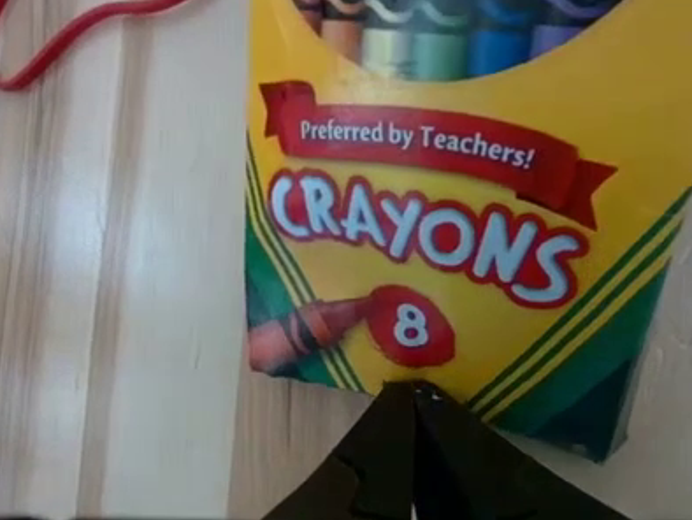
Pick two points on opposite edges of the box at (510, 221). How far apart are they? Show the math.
Actual span ≈ 7.5 cm
Edges: (246, 217), (680, 224)
Span in the image = √((680 − 246)² + (224 − 217)²) = 434 px
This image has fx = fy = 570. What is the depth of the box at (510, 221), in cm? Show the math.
Depth = focal length × actual span / span in the image = 570 × 7.5 / 434 = 9.9 cm
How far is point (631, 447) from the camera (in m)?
0.10
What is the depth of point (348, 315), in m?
0.10
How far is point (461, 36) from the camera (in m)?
0.09
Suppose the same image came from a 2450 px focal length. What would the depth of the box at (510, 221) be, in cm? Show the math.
Depth = focal length × actual span / span in the image = 2450 × 7.5 / 434 = 42.3 cm
